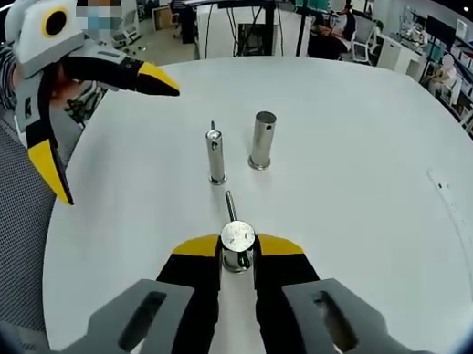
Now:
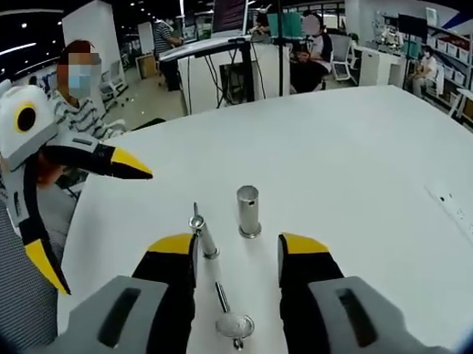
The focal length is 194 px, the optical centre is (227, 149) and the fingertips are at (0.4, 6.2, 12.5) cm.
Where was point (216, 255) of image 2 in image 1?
[224, 182]
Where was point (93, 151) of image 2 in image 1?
[120, 63]
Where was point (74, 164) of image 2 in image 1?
[95, 78]
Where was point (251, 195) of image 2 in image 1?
[269, 119]
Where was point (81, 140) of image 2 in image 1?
[108, 53]
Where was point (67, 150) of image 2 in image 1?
[91, 61]
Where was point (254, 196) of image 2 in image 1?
[272, 121]
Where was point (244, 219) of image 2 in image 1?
[257, 146]
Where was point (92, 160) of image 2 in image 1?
[118, 71]
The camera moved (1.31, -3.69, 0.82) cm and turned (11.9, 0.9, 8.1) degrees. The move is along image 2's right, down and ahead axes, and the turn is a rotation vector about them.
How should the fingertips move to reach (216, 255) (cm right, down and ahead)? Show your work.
Same point in image 1: (224, 182)
Lens distortion: too large to triangulate
Depth ≈ 18.2 cm
Right of the camera ≈ -1.1 cm
Down from the camera ≈ 11.2 cm
From the fingertips = (right, down, depth) − fingertips = (-1.1, 11.2, 18.2) − (0.4, 6.2, 12.5) = (-1.5, 5.0, 5.7) cm
Between the fingers? no
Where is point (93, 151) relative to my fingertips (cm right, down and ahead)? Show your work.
Same point in image 1: (120, 63)
Lens distortion: too large to triangulate
Depth ≈ 16.5 cm
Right of the camera ≈ -13.8 cm
Down from the camera ≈ 0.2 cm
From the fingertips = (right, down, depth) − fingertips = (-13.8, 0.2, 16.5) − (0.4, 6.2, 12.5) = (-14.2, -6.0, 4.0) cm
Between the fingers? no
